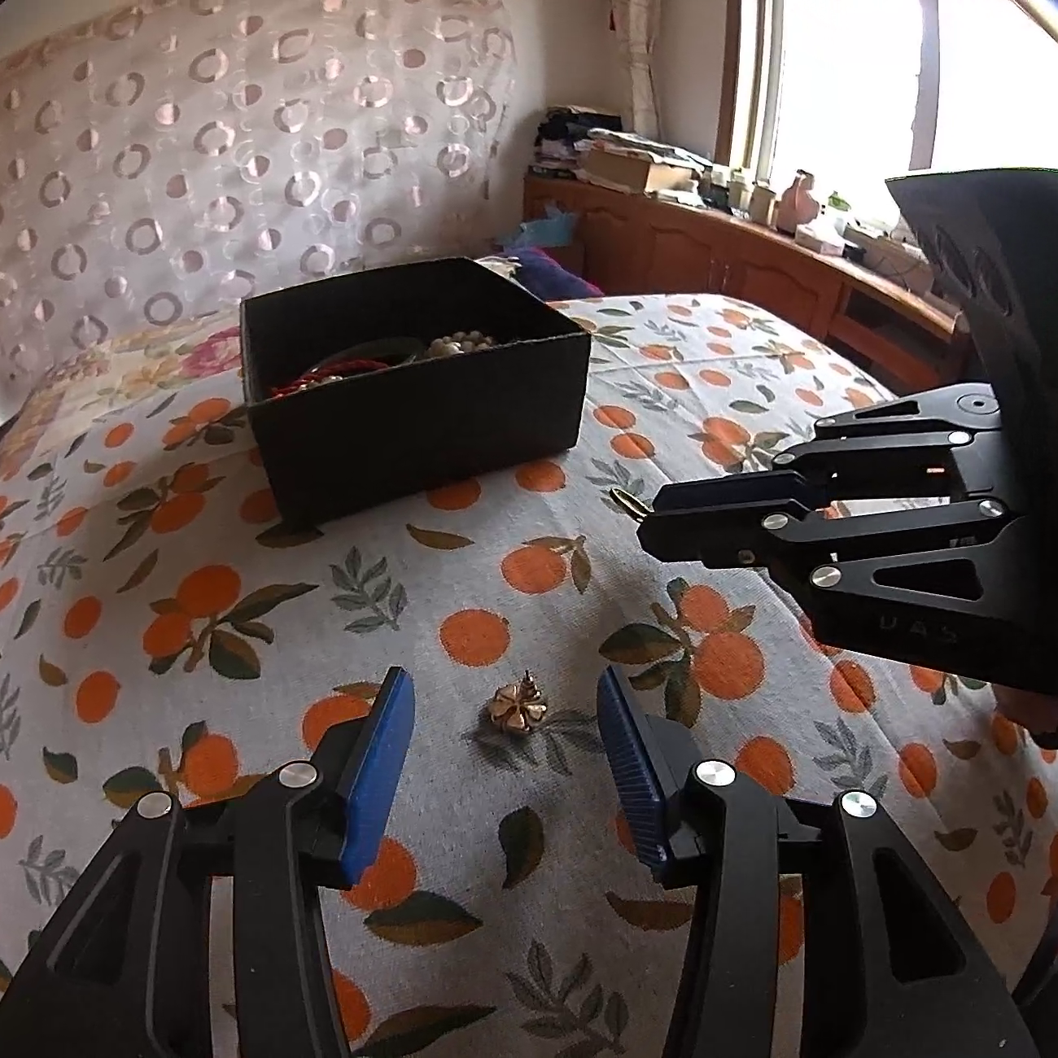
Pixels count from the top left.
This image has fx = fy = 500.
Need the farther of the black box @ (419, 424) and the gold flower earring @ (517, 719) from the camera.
The black box.

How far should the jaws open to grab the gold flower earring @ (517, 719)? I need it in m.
Something like 0.015 meters.

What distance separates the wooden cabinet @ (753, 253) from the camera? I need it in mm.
I'd say 1108 millimeters.

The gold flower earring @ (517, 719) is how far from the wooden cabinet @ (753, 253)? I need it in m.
About 1.499 meters.

